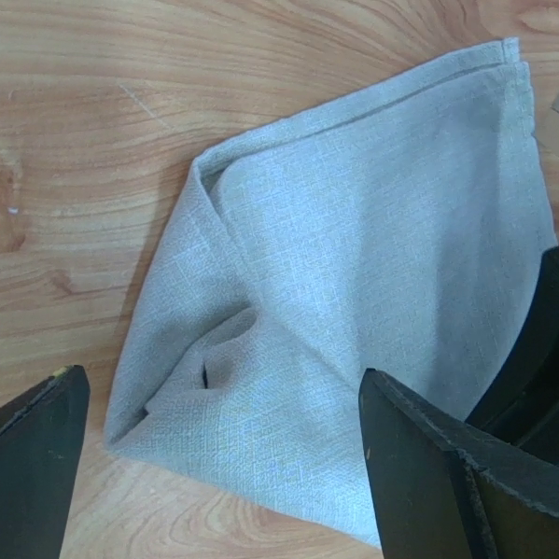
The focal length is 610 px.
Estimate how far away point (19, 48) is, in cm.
17.8
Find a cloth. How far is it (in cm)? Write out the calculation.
Position in the image: (356, 240)
Opposite edges: (255, 501), (427, 63)
Size in the image = sqrt((427 - 255)^2 + (501 - 63)^2) = 471 px
Actual size: about 18.7 cm
Distance = focal length * actual size / size in the image = 610 * 18.7 / 471 = 24.2 cm
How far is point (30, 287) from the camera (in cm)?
18.5
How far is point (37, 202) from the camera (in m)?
0.184
